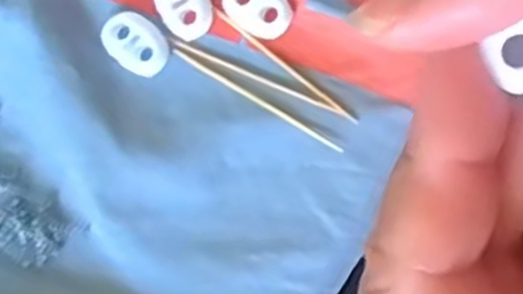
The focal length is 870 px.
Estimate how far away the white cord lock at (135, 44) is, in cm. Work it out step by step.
Edges: (109, 18), (162, 69)
Physical span ~ 2.2 cm
Span in pixels = sqrt((162 - 109)**2 + (69 - 18)**2) = 74 px
Depth = focal length * physical span / span in pixels = 870 * 2.2 / 74 = 25.9 cm
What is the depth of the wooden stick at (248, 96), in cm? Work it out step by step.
Edges: (173, 48), (343, 151)
Physical span ~ 5.9 cm
Span in pixels = sqrt((343 - 173)**2 + (151 - 48)**2) = 199 px
Depth = focal length * physical span / span in pixels = 870 * 5.9 / 199 = 25.8 cm
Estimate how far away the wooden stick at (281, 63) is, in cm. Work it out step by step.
Edges: (217, 11), (356, 121)
Physical span ~ 5.3 cm
Span in pixels = sqrt((356 - 217)**2 + (121 - 11)**2) = 177 px
Depth = focal length * physical span / span in pixels = 870 * 5.3 / 177 = 26.1 cm
